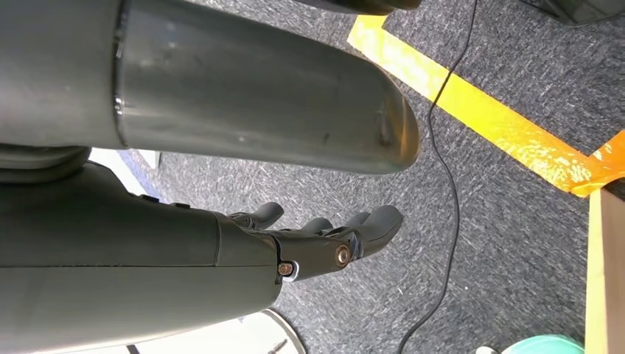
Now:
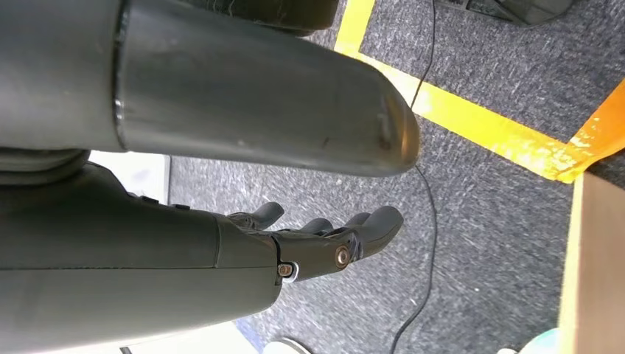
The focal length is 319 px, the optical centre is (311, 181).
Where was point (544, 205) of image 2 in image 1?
[551, 215]
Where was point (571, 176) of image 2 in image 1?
[586, 190]
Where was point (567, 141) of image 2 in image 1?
[589, 154]
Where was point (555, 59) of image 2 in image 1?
[595, 65]
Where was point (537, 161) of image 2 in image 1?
[553, 170]
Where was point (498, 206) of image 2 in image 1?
[503, 210]
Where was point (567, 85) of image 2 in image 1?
[602, 94]
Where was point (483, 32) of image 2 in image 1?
[523, 24]
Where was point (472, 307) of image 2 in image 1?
[459, 303]
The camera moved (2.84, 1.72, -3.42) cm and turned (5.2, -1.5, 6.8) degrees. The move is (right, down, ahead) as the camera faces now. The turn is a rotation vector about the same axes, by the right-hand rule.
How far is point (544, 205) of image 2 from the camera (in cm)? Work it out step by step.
In image 1: (551, 215)
Lens distortion: small
Without the rotation = (551, 215) rotated by (-5.2, 1.5, -6.8) degrees = (571, 215)
Shift in x = 571 - 544 = 27 px
Pixels from centre = 571 - 311 = 260 px
Depth = (focal length · move right - pixels from centre · move ahead) / shift = (319 · 2.84 - 260 · (-3.42)) / 27 = (905.96 - (-889.2)) / 27 = 1795.16 / 27 = 66.5 cm
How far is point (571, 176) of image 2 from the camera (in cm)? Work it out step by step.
In image 1: (586, 190)
Lens distortion: small
Without the rotation = (586, 190) rotated by (-5.2, 1.5, -6.8) degrees = (602, 186)
Shift in x = 602 - 571 = 31 px
Pixels from centre = 602 - 311 = 291 px
Depth = (focal length · move right - pixels from centre · move ahead) / shift = (319 · 2.84 - 291 · (-3.42)) / 31 = (905.96 - (-995.22)) / 31 = 1901.18 / 31 = 61.3 cm
